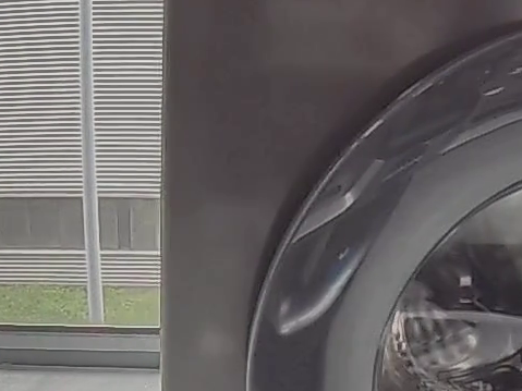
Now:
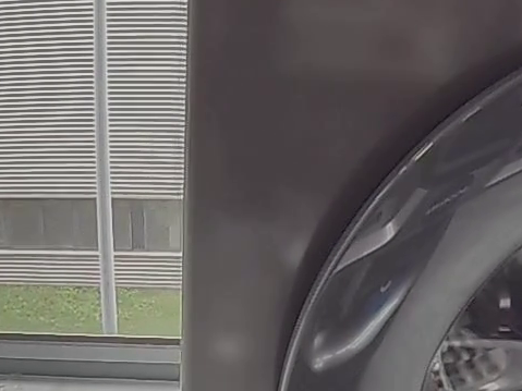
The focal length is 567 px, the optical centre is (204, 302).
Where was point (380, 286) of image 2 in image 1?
[339, 254]
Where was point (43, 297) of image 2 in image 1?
[30, 289]
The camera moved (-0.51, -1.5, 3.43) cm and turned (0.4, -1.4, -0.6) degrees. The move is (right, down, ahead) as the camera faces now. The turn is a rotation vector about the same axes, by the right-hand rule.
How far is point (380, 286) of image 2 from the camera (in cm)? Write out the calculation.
Same point in image 1: (339, 254)
Lens distortion: too large to triangulate
Depth by eye ≈ 28.2 cm
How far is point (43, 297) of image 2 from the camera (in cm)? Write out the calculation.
Same point in image 1: (30, 289)
Lens distortion: small
With the camera's turn undone = (30, 289) rotated by (-0.4, 1.4, 0.6) degrees = (45, 291)
Shift in y = 291 − 297 = -6 px, too small to triangulate
Depth by eye ≈ 116.3 cm
